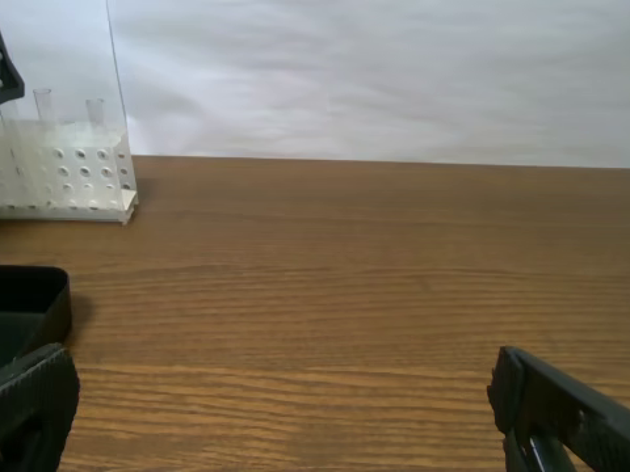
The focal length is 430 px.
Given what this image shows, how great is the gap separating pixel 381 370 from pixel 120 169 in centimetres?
32.1

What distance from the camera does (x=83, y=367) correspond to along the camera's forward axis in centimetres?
29.2

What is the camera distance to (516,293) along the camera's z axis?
40.5cm

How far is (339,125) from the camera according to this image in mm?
610

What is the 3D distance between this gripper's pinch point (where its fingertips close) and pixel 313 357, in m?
0.230

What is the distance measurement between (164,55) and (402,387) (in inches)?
19.07

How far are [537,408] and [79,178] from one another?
0.449 meters

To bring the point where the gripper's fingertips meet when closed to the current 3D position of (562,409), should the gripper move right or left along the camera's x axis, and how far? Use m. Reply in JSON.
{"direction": "right", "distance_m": 0.048}

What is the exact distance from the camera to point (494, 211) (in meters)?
0.536

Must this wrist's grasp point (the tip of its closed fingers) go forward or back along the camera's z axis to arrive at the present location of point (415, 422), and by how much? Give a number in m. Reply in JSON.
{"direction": "forward", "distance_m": 0.183}

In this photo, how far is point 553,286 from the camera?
417 millimetres

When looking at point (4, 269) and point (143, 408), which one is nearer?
point (143, 408)

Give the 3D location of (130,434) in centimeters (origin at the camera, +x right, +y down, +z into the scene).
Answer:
(-11.4, 12.3, 25.4)

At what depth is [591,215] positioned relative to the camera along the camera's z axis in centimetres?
54.4

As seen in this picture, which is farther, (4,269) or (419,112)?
(419,112)

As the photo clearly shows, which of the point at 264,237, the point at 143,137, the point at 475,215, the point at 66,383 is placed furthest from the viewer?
the point at 143,137

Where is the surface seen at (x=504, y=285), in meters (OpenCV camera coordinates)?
(0.177, 0.046, 0.413)

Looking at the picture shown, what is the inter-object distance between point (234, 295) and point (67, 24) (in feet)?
1.370

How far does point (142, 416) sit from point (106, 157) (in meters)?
0.260

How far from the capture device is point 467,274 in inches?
16.64

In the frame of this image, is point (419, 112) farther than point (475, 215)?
Yes

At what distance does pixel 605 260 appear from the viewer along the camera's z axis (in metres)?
0.462

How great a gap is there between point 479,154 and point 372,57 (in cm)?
22.2

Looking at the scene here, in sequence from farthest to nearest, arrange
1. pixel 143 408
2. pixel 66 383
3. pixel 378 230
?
pixel 378 230 → pixel 143 408 → pixel 66 383

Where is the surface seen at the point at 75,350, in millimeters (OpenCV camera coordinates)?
(-177, 85, 303)

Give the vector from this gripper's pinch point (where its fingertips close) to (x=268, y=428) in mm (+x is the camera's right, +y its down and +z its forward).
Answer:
(-23, 91, 170)

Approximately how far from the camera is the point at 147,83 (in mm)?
556
